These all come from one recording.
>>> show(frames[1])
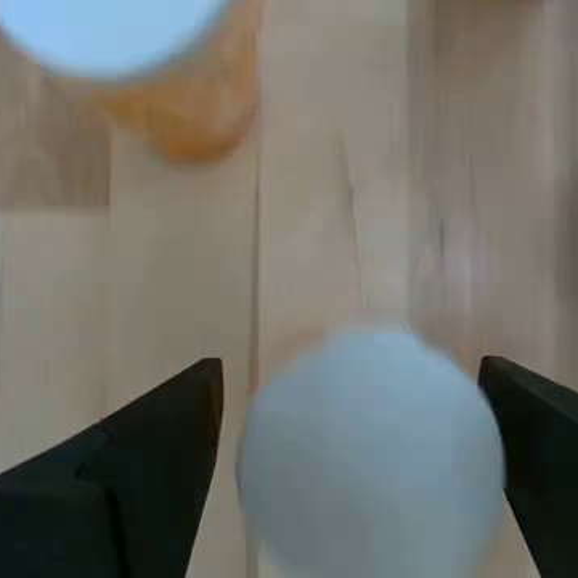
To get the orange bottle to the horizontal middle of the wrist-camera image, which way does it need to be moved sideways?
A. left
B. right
B.
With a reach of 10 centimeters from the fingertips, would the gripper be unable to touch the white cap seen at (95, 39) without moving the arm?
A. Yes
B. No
B.
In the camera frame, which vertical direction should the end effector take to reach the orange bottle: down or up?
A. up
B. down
A.
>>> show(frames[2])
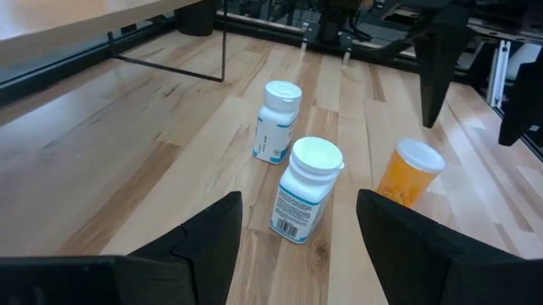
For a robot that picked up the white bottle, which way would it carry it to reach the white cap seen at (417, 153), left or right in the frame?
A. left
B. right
B.
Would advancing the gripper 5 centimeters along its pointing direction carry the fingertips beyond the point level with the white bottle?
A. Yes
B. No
B.
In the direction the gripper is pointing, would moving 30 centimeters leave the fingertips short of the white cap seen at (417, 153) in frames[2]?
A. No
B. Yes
A.
